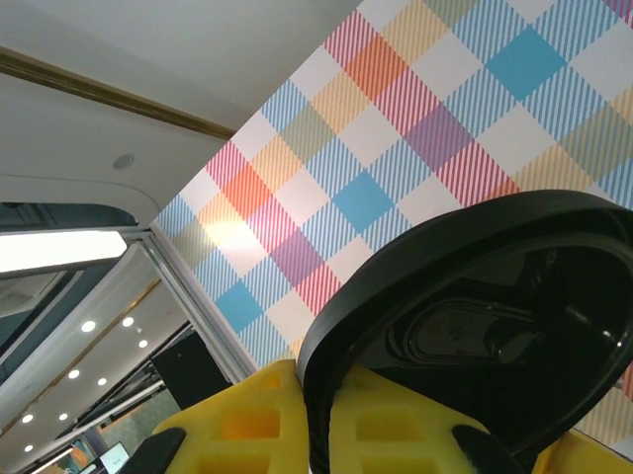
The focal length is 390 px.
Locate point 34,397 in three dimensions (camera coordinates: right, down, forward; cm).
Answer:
(-313.0, 179.5, 433.7)

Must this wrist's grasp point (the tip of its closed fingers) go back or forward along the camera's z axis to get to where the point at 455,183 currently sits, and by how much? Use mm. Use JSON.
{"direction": "forward", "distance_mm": 583}

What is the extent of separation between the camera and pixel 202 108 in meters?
2.508

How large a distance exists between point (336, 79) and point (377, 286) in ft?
2.393

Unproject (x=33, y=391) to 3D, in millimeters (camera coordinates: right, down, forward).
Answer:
(-3078, 1694, 4250)

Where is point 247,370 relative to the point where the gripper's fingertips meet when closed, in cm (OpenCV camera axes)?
(-14.0, 25.2, 74.6)

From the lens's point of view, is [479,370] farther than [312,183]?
No

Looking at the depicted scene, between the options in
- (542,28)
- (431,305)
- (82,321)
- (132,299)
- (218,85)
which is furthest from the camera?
(132,299)

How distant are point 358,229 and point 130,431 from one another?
4.068m

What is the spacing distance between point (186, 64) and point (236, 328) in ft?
5.813

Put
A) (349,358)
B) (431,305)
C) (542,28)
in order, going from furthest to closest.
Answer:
(542,28) > (431,305) > (349,358)

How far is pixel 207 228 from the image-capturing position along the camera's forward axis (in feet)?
2.792

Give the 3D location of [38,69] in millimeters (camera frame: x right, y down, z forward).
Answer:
(-1129, -697, 1588)

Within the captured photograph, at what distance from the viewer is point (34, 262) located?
1.977 ft

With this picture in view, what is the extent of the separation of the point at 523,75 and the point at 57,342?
4525 mm

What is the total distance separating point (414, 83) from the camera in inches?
27.00

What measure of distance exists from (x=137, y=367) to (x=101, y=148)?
342.1cm

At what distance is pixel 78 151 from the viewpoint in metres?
2.103

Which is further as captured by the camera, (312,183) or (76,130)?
(76,130)

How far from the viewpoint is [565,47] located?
1.989 feet

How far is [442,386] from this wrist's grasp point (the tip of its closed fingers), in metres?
0.040

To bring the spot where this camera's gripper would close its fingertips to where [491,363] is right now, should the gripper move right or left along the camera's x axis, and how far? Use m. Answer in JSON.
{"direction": "right", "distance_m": 0.049}

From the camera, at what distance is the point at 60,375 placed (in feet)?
14.397

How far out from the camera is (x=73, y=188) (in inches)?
91.71

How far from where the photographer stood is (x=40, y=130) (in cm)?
182.6

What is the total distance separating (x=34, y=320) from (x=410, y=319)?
15.057ft

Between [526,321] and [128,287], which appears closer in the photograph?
[526,321]
